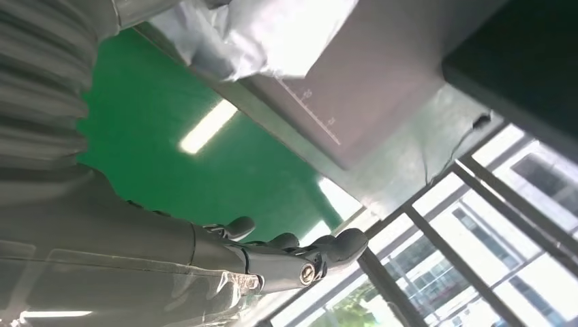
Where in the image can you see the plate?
(382, 89)

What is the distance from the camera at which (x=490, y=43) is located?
26.3 centimetres

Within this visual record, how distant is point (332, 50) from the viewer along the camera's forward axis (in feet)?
0.709

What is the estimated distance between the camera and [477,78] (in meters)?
0.262

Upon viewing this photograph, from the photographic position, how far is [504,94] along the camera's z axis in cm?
24.6

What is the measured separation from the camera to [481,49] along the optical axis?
266 millimetres

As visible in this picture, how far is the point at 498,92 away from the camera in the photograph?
0.249 metres

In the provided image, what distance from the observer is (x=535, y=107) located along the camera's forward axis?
22.9cm
